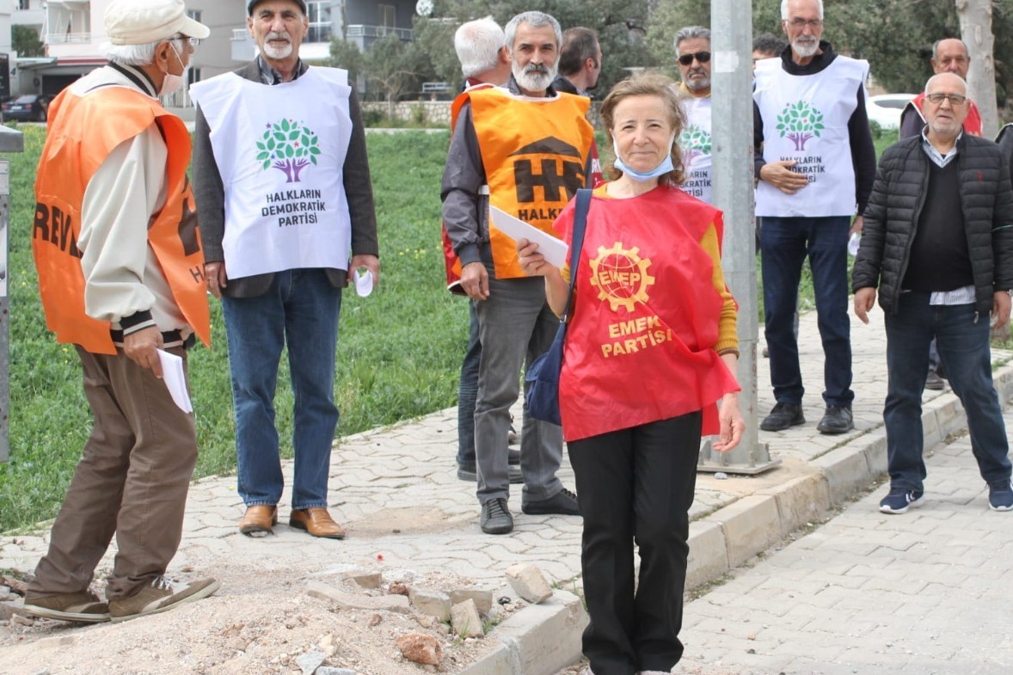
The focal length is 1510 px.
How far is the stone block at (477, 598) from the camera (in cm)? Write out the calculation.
Opposite edges: (449, 596), (493, 601)
Real size ≈ 14.9 cm
Size in the image = √((493 − 449)² + (601 − 596)²) = 44 px
Depth = focal length × real size ÷ size in the image = 1510 × 14.9 ÷ 44 = 511.3 cm
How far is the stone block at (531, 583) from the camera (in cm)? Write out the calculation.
Opposite edges: (516, 564), (541, 602)
Real size ≈ 16.0 cm
Size in the image = √((541 − 516)² + (602 − 564)²) = 45 px
Depth = focal length × real size ÷ size in the image = 1510 × 16.0 ÷ 45 = 536.9 cm
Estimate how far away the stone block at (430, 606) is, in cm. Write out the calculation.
Opposite edges: (409, 598), (451, 605)
Real size ≈ 14.2 cm
Size in the image = √((451 − 409)² + (605 − 598)²) = 43 px
Depth = focal length × real size ÷ size in the image = 1510 × 14.2 ÷ 43 = 498.7 cm
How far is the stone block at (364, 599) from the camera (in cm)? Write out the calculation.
Opposite edges: (305, 591), (410, 607)
Real size ≈ 34.5 cm
Size in the image = √((410 − 305)² + (607 − 591)²) = 106 px
Depth = focal length × real size ÷ size in the image = 1510 × 34.5 ÷ 106 = 491.5 cm
